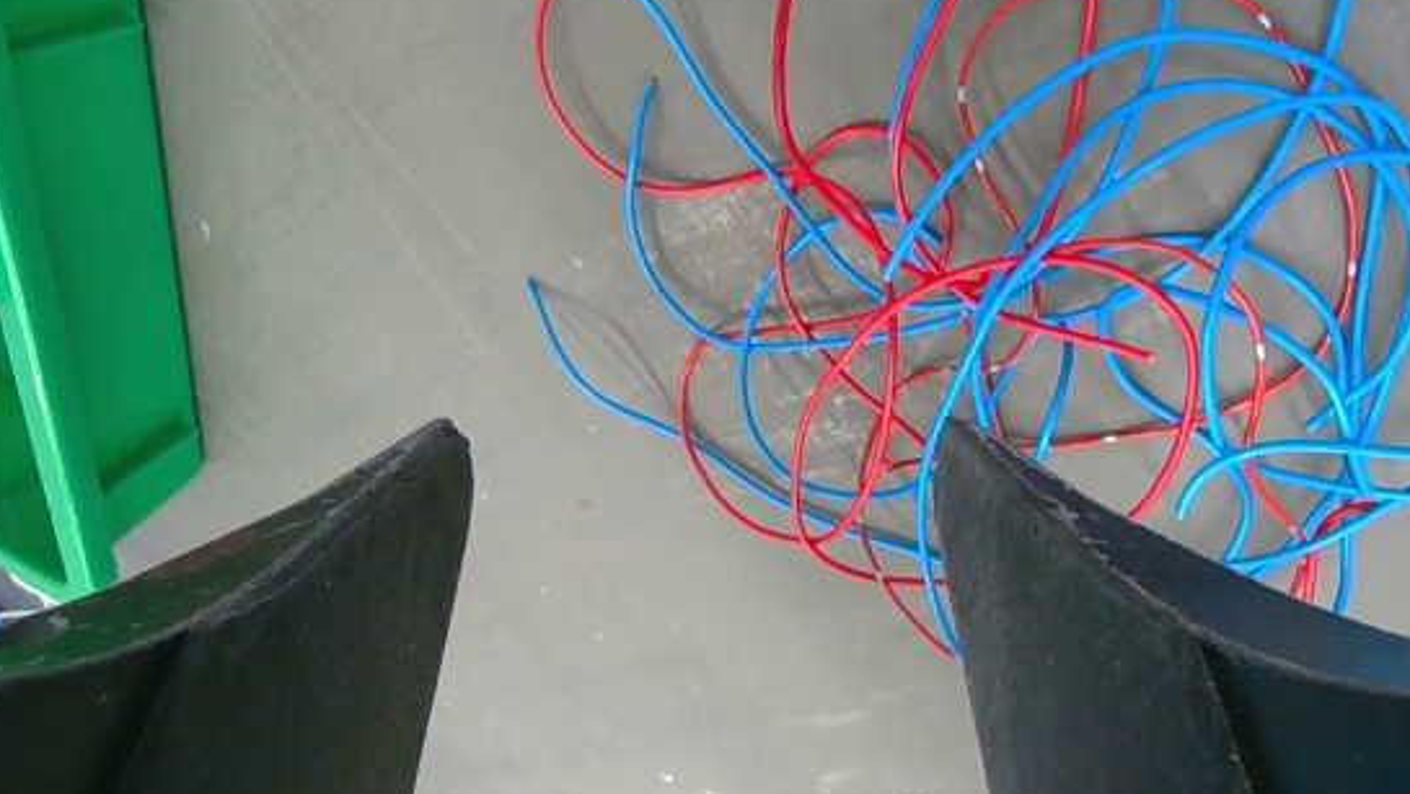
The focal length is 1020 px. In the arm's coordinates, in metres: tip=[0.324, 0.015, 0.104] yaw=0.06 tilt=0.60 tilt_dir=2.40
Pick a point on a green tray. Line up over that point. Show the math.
Green tray: at (50, 433)
Where the gripper would land: (877, 237)
Gap right in the image ≈ -0.225 m
Gap up in the image ≈ -0.082 m
Image right, in the arm's axes = (cos(yaw), sin(yaw)) = (cos(0.06), sin(0.06)) = (0.998, 0.060)
Image up, in the arm's axes = (-sin(yaw), cos(yaw)) = (-0.060, 0.998)
Move = gap right * image right + gap up * image up = -0.225 * (0.998, 0.060) + (-0.082) * (-0.060, 0.998) = (-0.220, -0.095) m
New position = tip + move = (0.324, 0.015) + (-0.220, -0.095) = (0.104, -0.080) m
Length of the move = sqrt((-0.220)^2 + (-0.095)^2) = 0.240 m
Lined up before the move (within 0.02 m)? 0.240 >= 0.02, so no
